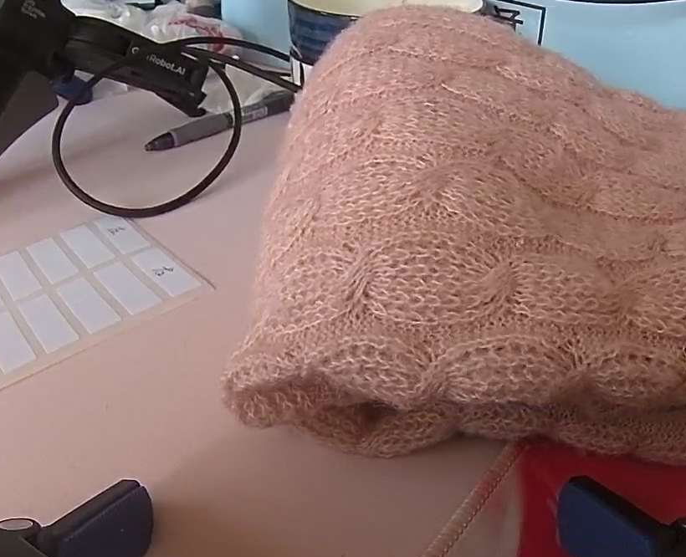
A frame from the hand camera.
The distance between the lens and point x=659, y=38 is 292 mm.
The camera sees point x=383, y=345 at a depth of 119 mm.
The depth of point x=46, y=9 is 268 mm.
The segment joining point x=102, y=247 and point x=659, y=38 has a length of 300 mm.
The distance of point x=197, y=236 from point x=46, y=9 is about 147 mm.
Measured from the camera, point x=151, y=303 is 220 mm away.
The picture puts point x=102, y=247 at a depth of 252 mm.
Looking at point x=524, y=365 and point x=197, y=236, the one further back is point x=197, y=236.
